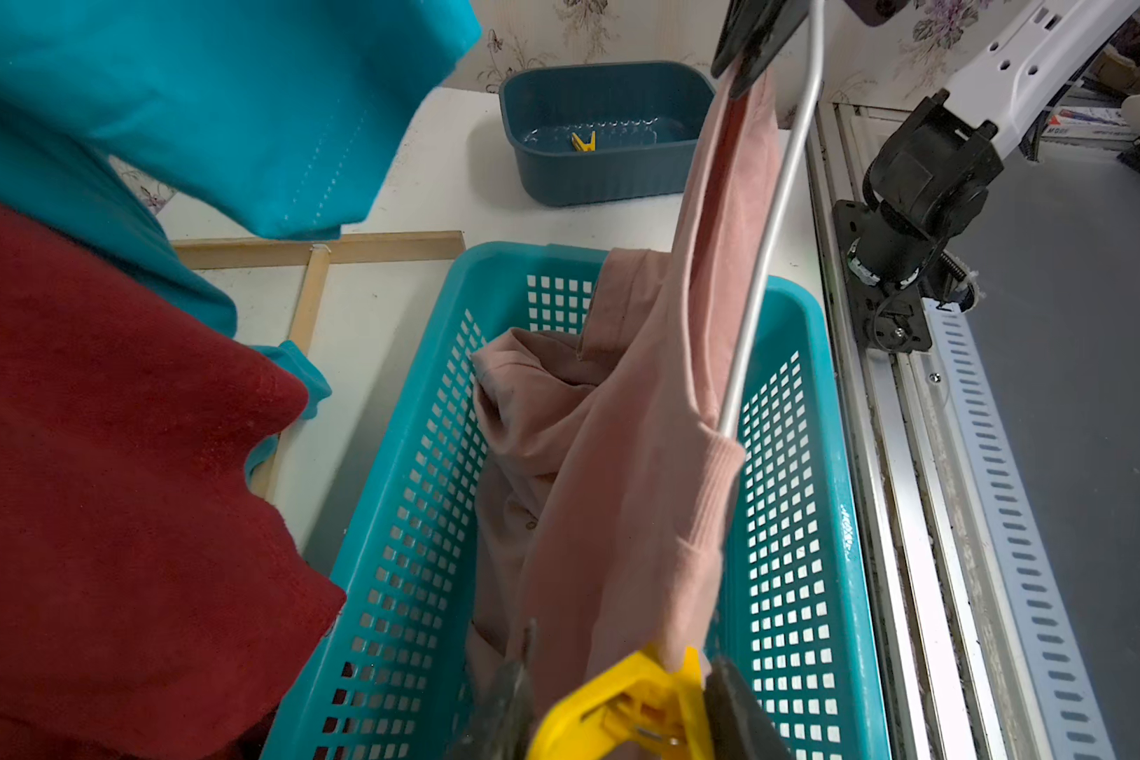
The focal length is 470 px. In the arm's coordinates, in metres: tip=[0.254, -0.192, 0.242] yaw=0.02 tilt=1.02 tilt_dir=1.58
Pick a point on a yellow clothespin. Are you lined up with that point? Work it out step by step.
Yellow clothespin: pixel (639, 705)
Where the gripper would land if it went straight down: (620, 681)
Gap right in the image ≈ 0.004 m
Gap up in the image ≈ -0.004 m
Image right, in the arm's axes = (cos(yaw), sin(yaw)) = (cos(0.02), sin(0.02)) = (1.000, 0.020)
Image up, in the arm's axes = (-sin(yaw), cos(yaw)) = (-0.020, 1.000)
Move = gap right × image right + gap up × image up = 0.004 × (1.000, 0.020) + (-0.004) × (-0.020, 1.000) = (0.004, -0.004) m
Target = tip + move = (0.254, -0.192) + (0.004, -0.004) = (0.258, -0.196) m
Length of the move = √(0.004² + (-0.004)²) = 0.006 m
Lined up (within 0.02 m)? 0.006 < 0.02, so yes
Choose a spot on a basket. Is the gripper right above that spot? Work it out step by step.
Basket: pixel (373, 710)
Where the gripper would land if it went straight down: (620, 681)
Gap right in the image ≈ -0.125 m
Gap up in the image ≈ -0.001 m
Image right, in the arm's axes = (cos(yaw), sin(yaw)) = (cos(0.02), sin(0.02)) = (1.000, 0.020)
Image up, in the arm's axes = (-sin(yaw), cos(yaw)) = (-0.020, 1.000)
Move = gap right × image right + gap up × image up = -0.125 × (1.000, 0.020) + (-0.001) × (-0.020, 1.000) = (-0.125, -0.004) m
Target = tip + move = (0.254, -0.192) + (-0.125, -0.004) = (0.129, -0.196) m
Length of the move = √((-0.125)² + (-0.004)²) = 0.125 m
Lined up (within 0.02 m)? 0.125 ≥ 0.02, so no
